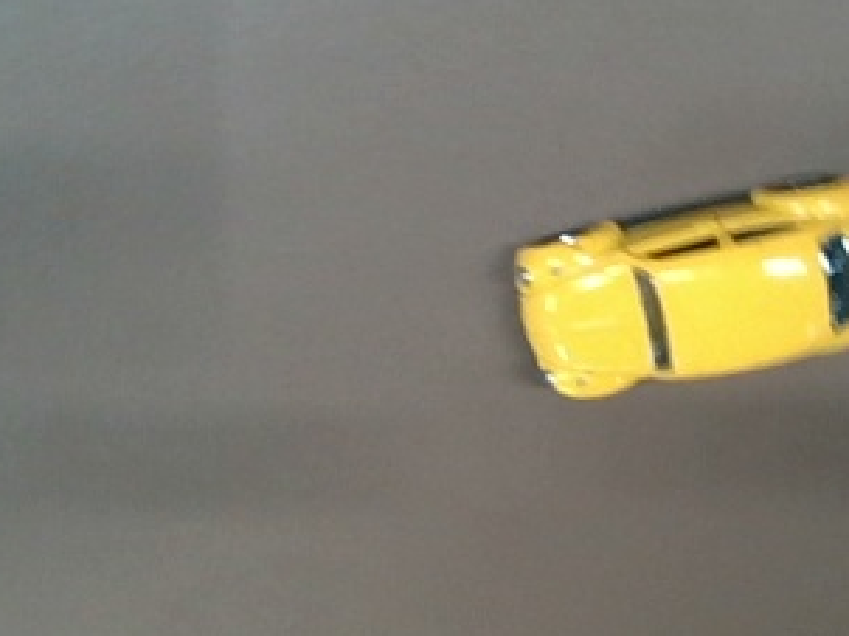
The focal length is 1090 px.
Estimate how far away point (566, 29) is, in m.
0.305
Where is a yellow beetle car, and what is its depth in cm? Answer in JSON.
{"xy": [771, 274], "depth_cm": 28.6}
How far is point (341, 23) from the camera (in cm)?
31.1
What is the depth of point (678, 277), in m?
0.289
